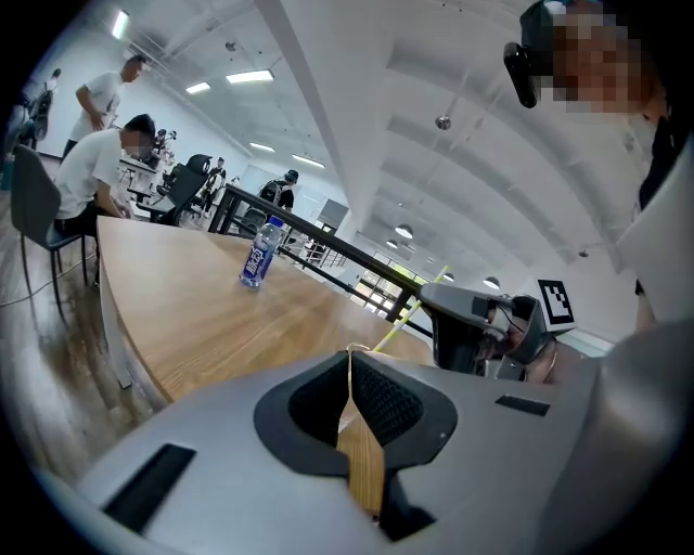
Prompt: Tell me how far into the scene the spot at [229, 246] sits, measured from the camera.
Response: 62 cm.

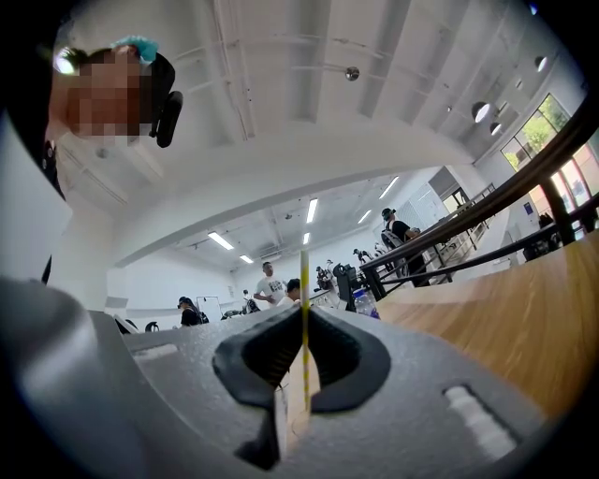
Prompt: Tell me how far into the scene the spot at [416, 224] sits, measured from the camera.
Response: 437 cm.

